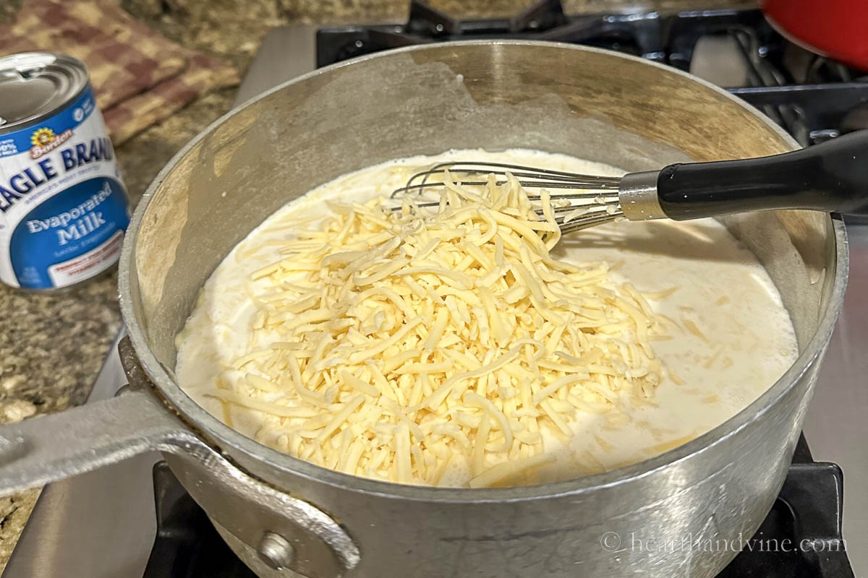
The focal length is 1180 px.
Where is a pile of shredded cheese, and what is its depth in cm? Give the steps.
Pixel: (435, 339)
Endpoints: (226, 366), (657, 329)
Size in the image = √((657 - 226)² + (366 - 329)²) = 433 px
Actual size ≈ 15.0 cm
Depth = focal length · actual size / size in the image = 1180 · 15.0 / 433 = 40.9 cm
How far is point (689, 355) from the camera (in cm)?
43.3
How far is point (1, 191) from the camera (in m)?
0.465
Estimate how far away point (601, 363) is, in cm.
41.0
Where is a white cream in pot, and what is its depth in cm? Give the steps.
Pixel: (641, 254)
Endpoints: (202, 297), (793, 336)
Size in the image = √((793 - 202)² + (336 - 297)²) = 592 px
Actual size ≈ 22.7 cm
Depth = focal length · actual size / size in the image = 1180 · 22.7 / 592 = 45.2 cm
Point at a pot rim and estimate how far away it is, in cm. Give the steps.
Pixel: (461, 492)
Endpoints: (134, 336), (832, 331)
Size in the image = √((832 - 134)² + (336 - 331)²) = 698 px
Actual size ≈ 18.7 cm
Depth = focal length · actual size / size in the image = 1180 · 18.7 / 698 = 31.6 cm
